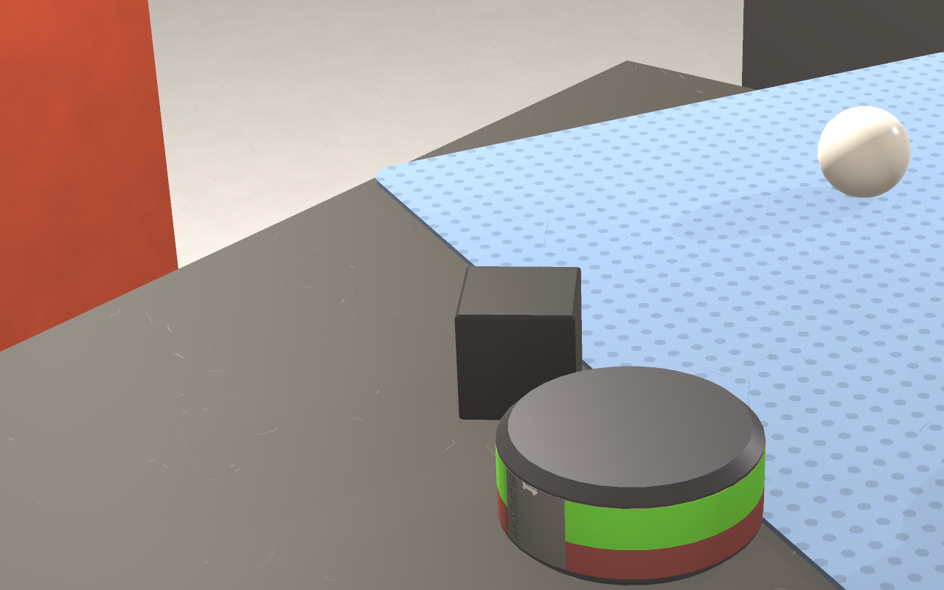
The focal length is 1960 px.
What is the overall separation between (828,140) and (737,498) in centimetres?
29.0

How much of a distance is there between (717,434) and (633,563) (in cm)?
5.1

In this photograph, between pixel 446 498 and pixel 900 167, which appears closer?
pixel 446 498

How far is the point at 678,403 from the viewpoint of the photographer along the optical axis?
2.065ft

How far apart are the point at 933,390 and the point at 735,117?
0.282m

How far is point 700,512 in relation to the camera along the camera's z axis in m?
0.588

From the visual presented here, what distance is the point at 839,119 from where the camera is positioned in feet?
2.780

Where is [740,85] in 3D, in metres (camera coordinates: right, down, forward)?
(0.451, -0.352, 3.292)

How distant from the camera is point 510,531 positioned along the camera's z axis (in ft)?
2.019

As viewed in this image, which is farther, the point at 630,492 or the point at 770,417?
the point at 770,417

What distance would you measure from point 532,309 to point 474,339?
0.023 meters

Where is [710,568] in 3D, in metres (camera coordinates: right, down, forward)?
(0.073, 0.084, 0.602)

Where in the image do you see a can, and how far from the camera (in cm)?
[630,475], 59.0 cm

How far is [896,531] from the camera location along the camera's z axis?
621 mm

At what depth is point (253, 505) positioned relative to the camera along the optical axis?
65.4cm

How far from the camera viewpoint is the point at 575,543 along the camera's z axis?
1.946 feet

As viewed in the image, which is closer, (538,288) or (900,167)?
(538,288)

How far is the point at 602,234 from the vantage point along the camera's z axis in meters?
0.835
